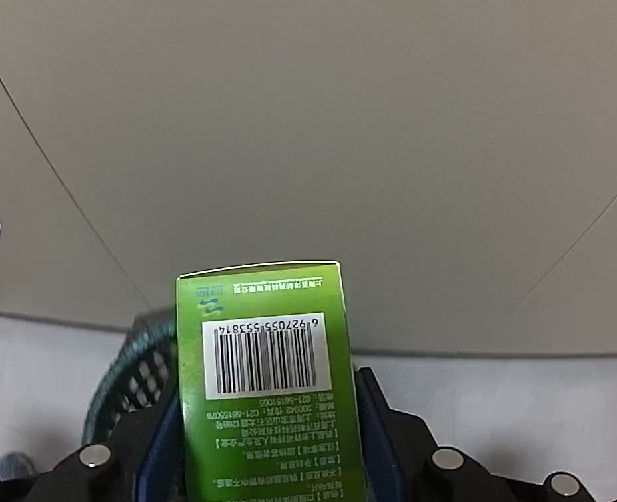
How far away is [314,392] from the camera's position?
10.2cm

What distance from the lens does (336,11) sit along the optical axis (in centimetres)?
15.0

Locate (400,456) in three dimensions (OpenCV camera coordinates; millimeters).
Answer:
(21, 43, 79)

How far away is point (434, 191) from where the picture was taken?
24.6 centimetres

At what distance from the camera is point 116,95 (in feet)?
0.622

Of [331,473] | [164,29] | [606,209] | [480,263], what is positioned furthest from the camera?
[480,263]

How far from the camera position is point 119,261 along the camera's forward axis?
0.349m

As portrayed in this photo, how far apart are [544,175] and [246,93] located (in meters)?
0.179

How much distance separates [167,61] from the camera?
17.2 cm

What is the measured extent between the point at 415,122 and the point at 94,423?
0.365 metres

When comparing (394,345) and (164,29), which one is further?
(394,345)

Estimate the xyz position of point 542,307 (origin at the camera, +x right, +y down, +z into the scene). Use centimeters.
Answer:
(24.9, 5.5, 38.1)

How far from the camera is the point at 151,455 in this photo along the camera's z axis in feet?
0.248

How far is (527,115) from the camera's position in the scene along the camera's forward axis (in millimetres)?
184

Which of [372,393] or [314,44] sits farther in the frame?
[314,44]

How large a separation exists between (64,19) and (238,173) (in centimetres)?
13.7

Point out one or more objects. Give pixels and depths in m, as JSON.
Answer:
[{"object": "pale floor", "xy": [533, 411], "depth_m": 0.580}, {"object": "green cardboard box", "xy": [270, 371], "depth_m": 0.103}]

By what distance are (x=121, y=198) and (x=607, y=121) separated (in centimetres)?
31.3
